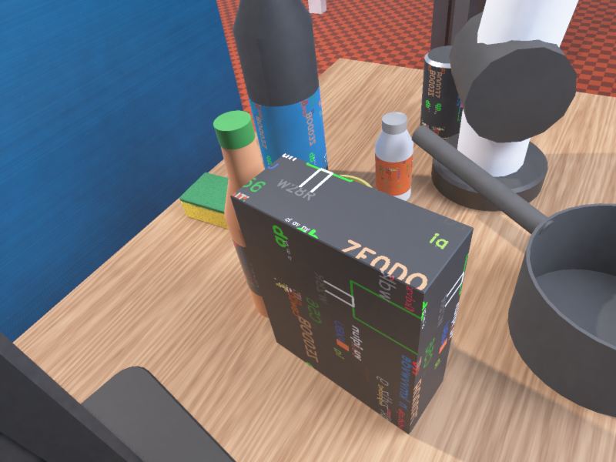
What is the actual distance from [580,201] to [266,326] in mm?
424

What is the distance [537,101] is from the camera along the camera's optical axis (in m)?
0.464

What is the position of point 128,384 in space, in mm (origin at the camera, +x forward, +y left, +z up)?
(441, 179, -153)

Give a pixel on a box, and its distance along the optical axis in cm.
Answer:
(356,282), 28.3 cm

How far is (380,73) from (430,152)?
0.442 meters

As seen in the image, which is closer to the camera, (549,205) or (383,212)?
(383,212)

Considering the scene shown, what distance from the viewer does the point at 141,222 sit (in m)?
1.044

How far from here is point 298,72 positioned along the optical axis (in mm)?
488

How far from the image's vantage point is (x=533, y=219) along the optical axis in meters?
0.420

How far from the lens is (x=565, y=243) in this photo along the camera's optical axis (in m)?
0.454

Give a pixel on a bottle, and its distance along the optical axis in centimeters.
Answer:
(394, 156), 54.2 centimeters

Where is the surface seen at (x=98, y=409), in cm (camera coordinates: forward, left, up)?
(42.6, 20.2, -17.2)

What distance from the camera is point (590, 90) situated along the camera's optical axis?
2.246 metres

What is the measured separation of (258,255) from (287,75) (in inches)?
9.03

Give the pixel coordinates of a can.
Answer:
(440, 95)

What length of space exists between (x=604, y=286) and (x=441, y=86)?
0.332m

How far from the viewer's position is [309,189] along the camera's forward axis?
31.9 cm

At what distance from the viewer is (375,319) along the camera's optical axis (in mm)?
297

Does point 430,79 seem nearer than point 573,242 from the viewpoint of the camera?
No

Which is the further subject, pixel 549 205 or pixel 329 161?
pixel 329 161
